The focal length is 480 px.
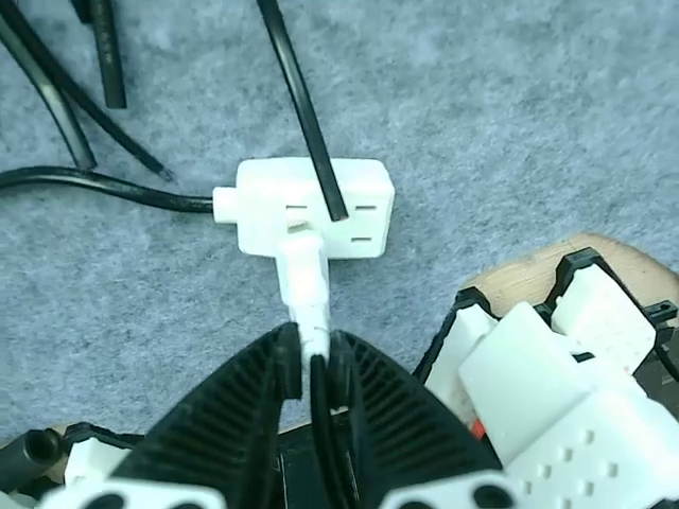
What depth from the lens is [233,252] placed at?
16.9 centimetres

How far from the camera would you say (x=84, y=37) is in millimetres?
129

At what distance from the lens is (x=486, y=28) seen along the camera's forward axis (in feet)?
0.48

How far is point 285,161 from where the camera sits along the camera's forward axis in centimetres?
15.3

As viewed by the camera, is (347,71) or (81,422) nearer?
(347,71)

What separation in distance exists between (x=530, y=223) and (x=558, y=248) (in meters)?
0.02

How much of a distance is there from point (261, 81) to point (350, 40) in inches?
1.13

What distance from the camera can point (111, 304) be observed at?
0.561ft

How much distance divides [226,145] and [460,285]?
0.351 feet

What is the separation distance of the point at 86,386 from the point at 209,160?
4.13 inches

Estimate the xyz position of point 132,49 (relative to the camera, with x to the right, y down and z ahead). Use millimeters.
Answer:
(-60, -57, 132)

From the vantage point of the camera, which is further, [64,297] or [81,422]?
[81,422]

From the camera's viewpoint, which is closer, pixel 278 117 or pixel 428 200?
pixel 278 117

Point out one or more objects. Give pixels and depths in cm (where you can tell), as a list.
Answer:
- loose black cable (302,106)
- white outlet block (265,196): 14.5 cm
- white plug (300,265): 14.2 cm

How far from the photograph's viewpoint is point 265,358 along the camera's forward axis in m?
0.11

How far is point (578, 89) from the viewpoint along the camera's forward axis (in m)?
0.16

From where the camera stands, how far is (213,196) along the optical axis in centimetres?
15.0

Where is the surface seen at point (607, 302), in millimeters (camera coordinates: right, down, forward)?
(104, 20, 196)
